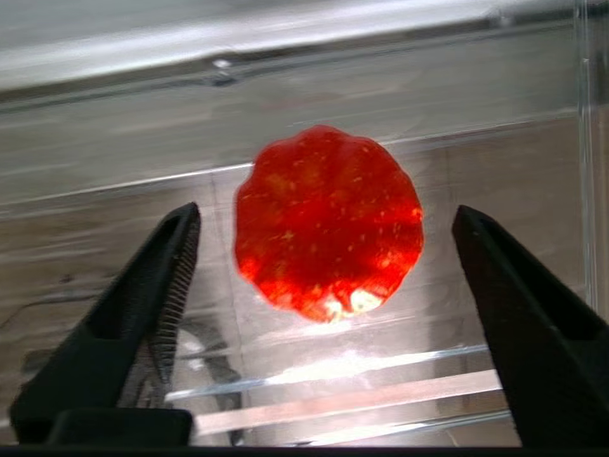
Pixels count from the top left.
Q: Estimate the camera's range to the surface at x=61, y=22.
A: 0.215 m
Q: Could you estimate how far the surface at x=23, y=44 is from the camera?
A: 0.224 m
Q: How long would a straight line from the surface at x=45, y=165 to the surface at x=91, y=104 be?
A: 0.052 m
Q: I'd like the distance from the camera to the surface at x=91, y=104.
A: 0.267 m
Q: how far the surface at x=61, y=22 from the surface at x=12, y=153
A: 0.105 m
Q: How far is the surface at x=72, y=68 from me, looking through this camera?
A: 0.250 m
Q: Checking: how far is the surface at x=23, y=44 from the surface at x=72, y=68?
A: 0.030 m
Q: How far is the surface at x=118, y=98 from where the picture was taken?
A: 0.266 m
